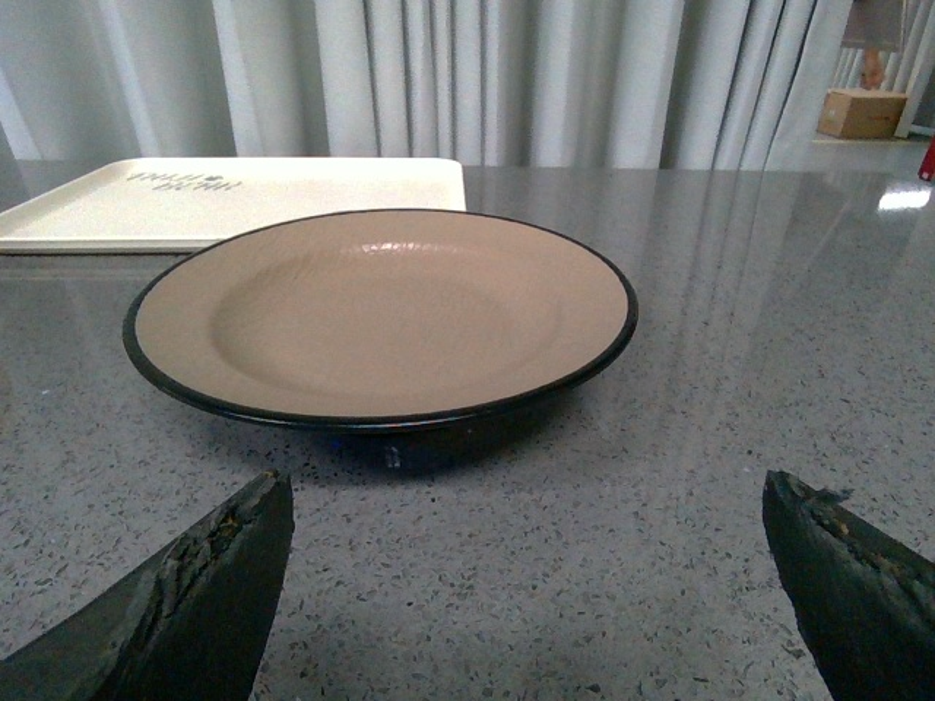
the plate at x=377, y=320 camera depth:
295 mm.
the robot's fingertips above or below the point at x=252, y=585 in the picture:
Above.
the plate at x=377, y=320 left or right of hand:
Left.
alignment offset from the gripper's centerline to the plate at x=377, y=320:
54 mm left; 62 mm down.
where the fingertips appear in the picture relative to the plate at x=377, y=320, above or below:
Below.
